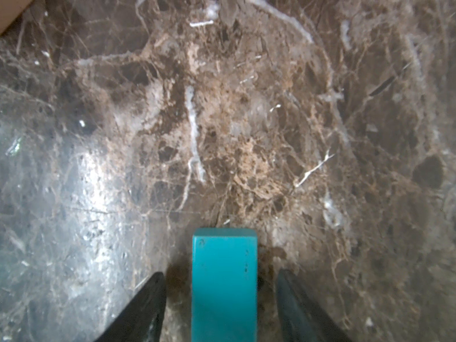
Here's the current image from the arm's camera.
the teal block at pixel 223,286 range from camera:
8.7 centimetres.
